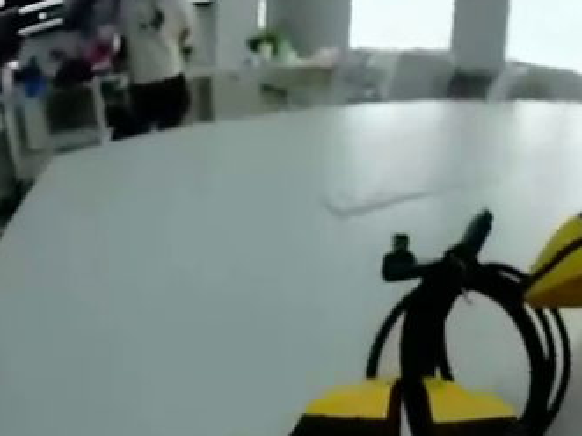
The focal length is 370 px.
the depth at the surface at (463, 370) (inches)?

about 7.8 in

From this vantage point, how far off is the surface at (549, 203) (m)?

about 0.401 m

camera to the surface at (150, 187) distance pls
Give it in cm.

about 53.3 cm

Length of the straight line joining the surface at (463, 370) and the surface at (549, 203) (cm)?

about 32.9 cm

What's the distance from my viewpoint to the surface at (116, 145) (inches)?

about 31.6 in

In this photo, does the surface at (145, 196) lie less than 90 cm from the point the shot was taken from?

yes

